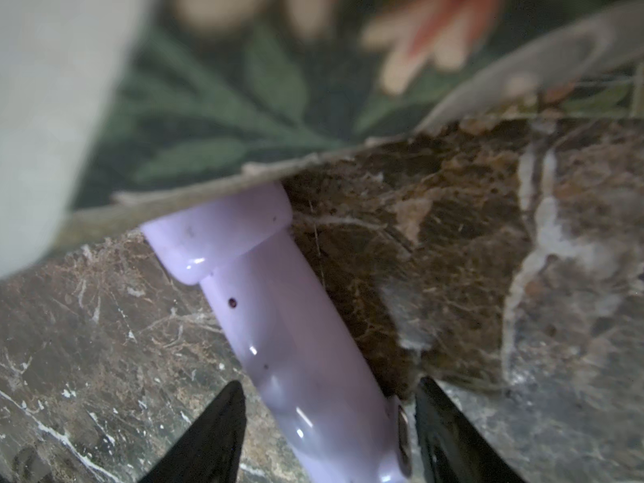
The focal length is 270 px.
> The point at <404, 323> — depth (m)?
0.101 m
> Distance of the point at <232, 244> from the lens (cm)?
7.8 cm
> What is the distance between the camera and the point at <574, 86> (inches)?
2.6 in
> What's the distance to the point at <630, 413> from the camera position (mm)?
79 mm
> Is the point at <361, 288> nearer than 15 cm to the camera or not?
Yes
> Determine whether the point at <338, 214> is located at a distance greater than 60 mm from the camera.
Yes
